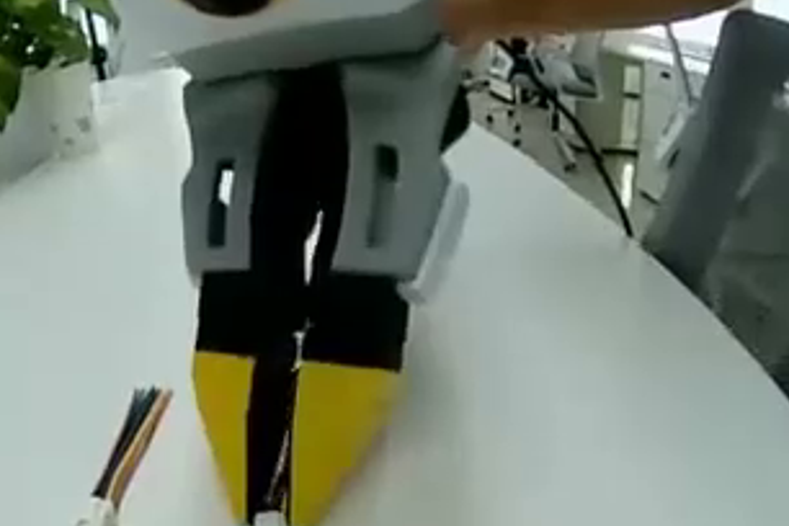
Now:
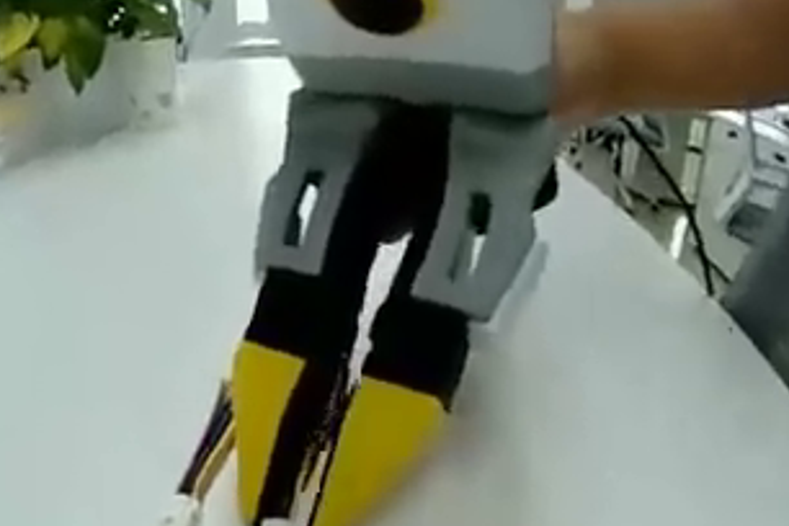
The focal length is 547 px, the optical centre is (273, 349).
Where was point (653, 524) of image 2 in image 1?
[582, 472]
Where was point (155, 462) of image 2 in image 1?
[93, 474]
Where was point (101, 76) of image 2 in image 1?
[21, 109]
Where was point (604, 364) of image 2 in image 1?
[525, 321]
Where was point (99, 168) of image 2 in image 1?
[30, 200]
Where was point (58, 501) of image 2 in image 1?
[9, 522]
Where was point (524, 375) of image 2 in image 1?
[442, 343]
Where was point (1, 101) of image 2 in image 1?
out of view
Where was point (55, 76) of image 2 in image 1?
out of view
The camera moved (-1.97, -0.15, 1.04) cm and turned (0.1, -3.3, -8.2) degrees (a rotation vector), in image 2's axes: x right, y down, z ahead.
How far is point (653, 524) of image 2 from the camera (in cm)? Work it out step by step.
In image 1: (582, 472)
Lens distortion: too large to triangulate
Depth ~ 13.6 cm
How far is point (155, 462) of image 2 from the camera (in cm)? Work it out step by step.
In image 1: (93, 474)
Lens distortion: too large to triangulate
Depth ~ 17.1 cm
